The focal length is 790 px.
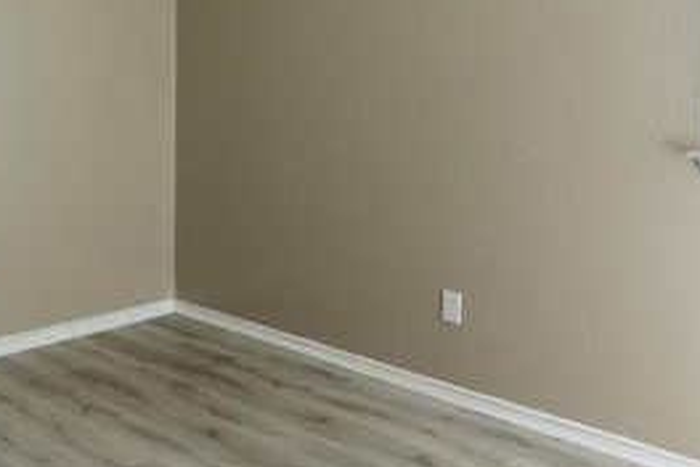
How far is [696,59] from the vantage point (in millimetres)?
2749

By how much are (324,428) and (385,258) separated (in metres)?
0.79

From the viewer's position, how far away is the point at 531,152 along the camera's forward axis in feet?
10.2

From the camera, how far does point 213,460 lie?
2.78 metres

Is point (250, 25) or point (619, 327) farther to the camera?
point (250, 25)

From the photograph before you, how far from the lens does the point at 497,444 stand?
10.2ft

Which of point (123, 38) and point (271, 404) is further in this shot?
point (123, 38)

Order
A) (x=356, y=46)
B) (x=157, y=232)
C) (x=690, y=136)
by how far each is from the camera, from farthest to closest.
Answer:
(x=157, y=232) → (x=356, y=46) → (x=690, y=136)

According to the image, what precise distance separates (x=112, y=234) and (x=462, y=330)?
179 cm

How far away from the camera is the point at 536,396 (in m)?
3.23

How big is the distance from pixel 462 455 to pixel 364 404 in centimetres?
48

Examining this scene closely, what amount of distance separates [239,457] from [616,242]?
147 centimetres

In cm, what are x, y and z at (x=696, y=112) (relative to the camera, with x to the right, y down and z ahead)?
(106, -41, 278)

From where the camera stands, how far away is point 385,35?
341cm

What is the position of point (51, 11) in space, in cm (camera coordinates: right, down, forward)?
(-142, -105, 350)

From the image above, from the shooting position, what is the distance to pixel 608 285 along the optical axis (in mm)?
3025

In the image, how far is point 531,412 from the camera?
325 cm

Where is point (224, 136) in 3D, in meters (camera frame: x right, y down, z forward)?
(-0.66, -0.50, 4.05)

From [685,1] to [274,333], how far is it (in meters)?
2.26

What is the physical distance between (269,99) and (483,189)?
116 cm

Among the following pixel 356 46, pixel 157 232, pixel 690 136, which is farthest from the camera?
pixel 157 232

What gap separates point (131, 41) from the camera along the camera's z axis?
393 cm

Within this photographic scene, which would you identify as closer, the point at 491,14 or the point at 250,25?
the point at 491,14
